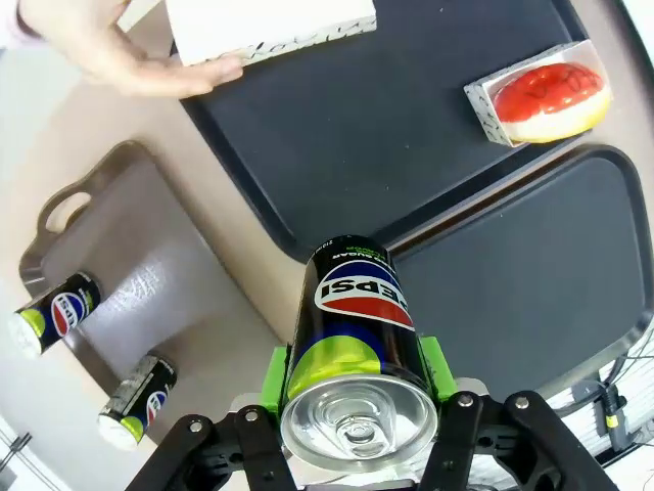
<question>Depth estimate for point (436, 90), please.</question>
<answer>10.6 inches.</answer>
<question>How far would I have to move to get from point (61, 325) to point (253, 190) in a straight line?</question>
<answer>9.5 inches.</answer>
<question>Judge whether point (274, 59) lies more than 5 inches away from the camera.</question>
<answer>Yes.</answer>
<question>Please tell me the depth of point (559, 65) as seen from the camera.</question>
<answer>7.7 inches.</answer>
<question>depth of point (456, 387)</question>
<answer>4.1 inches.</answer>
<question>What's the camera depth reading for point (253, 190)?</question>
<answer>12.3 inches.</answer>
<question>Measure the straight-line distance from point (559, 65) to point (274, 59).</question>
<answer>8.6 inches.</answer>
